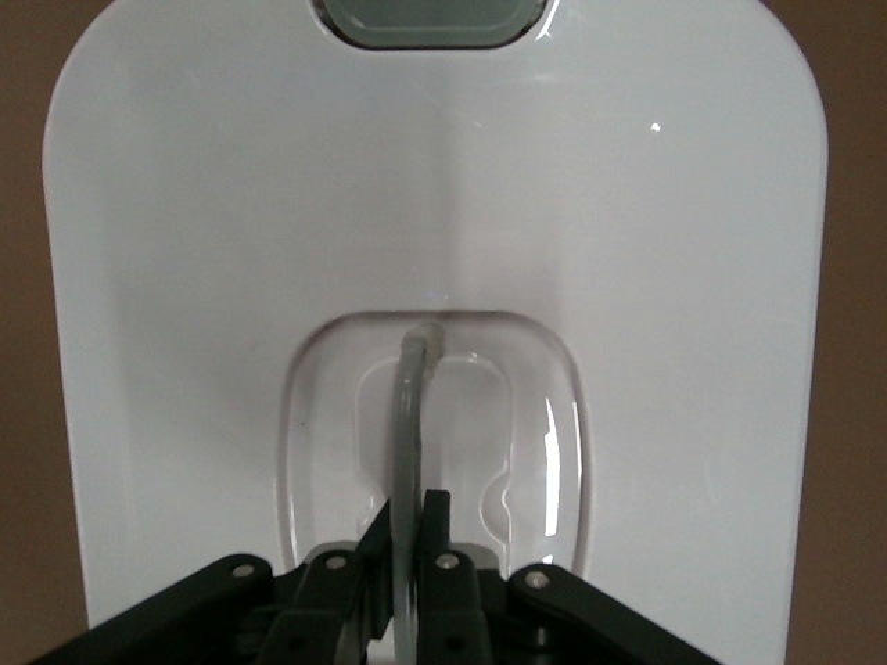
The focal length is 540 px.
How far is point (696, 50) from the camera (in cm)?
15.4
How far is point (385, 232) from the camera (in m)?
0.164
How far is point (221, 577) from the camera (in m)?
0.111
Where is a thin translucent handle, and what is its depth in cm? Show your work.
Pixel: (409, 416)
Opposite edges: (395, 636), (422, 324)
Size in pixels = sqrt((422 - 395)^2 + (636 - 324)^2) = 313 px
Actual size ≈ 8.5 cm
Depth = focal length * actual size / size in pixels = 540 * 8.5 / 313 = 14.7 cm
